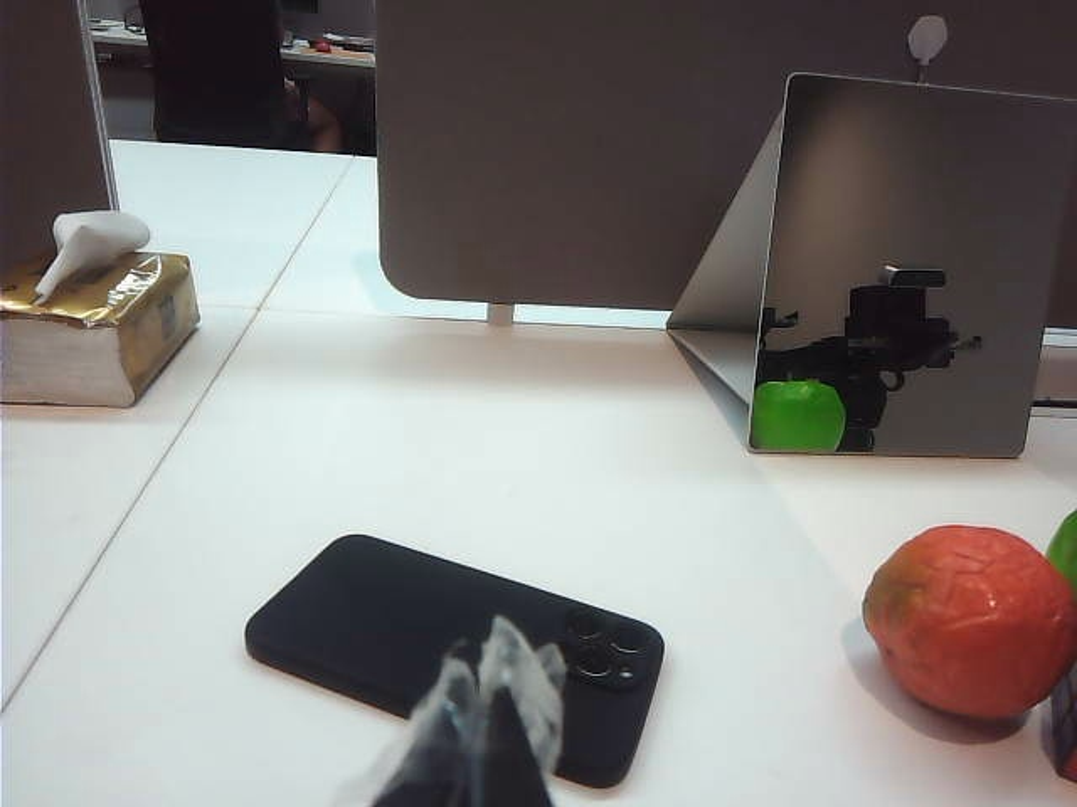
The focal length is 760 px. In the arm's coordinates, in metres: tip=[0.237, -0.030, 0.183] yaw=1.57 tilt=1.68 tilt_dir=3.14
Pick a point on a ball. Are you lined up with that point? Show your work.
Ball: at (971, 621)
Spot straight below the gripper: below the image
Offset right in the image ≈ 0.168 m
Offset up in the image ≈ 0.156 m
Image right, in the arm's axes = (cos(yaw), sin(yaw)) = (cos(1.57), sin(1.57)) = (0.001, 1.000)
Image up, in the arm's axes = (-sin(yaw), cos(yaw)) = (-1.000, 0.001)
Move = offset right × image right + offset up × image up = 0.168 × (0.001, 1.000) + 0.156 × (-1.000, 0.001) = (-0.156, 0.168) m
New position = tip + move = (0.237, -0.030) + (-0.156, 0.168) = (0.081, 0.138) m
Length of the move = √((-0.156)² + 0.168²) = 0.229 m
Lined up (within 0.02 m)? 0.229 ≥ 0.02, so no
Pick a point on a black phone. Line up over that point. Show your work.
Black phone: at (389, 631)
Spot straight below the gripper: below the image
Offset right in the image ≈ -0.050 m
Offset up in the image ≈ 0.180 m
Image right, in the arm's axes = (cos(yaw), sin(yaw)) = (cos(1.57), sin(1.57)) = (0.001, 1.000)
Image up, in the arm's axes = (-sin(yaw), cos(yaw)) = (-1.000, 0.001)
Move = offset right × image right + offset up × image up = -0.050 × (0.001, 1.000) + 0.180 × (-1.000, 0.001) = (-0.180, -0.050) m
New position = tip + move = (0.237, -0.030) + (-0.180, -0.050) = (0.057, -0.080) m
Length of the move = √((-0.180)² + (-0.050)²) = 0.187 m
Already lined up (within 0.02 m)? 0.187 ≥ 0.02, so no
